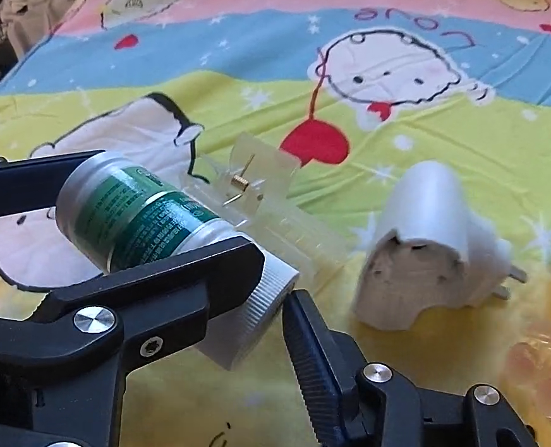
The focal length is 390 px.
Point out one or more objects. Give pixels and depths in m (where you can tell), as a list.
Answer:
- white plug adapter (419, 258): 0.140 m
- clear plastic clip (255, 195)

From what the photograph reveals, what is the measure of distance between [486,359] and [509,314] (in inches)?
0.89

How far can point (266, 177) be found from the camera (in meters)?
0.155

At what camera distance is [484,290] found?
0.134 meters

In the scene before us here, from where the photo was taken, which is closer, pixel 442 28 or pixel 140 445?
pixel 140 445

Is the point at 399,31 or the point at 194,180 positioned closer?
the point at 194,180

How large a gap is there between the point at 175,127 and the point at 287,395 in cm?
18.4

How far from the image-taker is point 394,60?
0.841 feet

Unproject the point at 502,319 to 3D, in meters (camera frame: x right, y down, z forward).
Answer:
(0.098, 0.041, 0.141)

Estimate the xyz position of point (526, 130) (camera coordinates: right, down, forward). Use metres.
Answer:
(0.159, -0.053, 0.201)

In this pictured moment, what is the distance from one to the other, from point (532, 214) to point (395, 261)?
0.089 m

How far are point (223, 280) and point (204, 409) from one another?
0.266 ft

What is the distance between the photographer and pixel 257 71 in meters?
0.271

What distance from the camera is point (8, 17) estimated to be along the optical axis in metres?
0.496

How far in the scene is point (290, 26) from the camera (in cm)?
30.5

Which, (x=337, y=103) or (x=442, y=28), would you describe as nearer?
(x=337, y=103)

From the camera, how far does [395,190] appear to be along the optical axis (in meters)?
0.146

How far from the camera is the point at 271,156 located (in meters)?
0.158
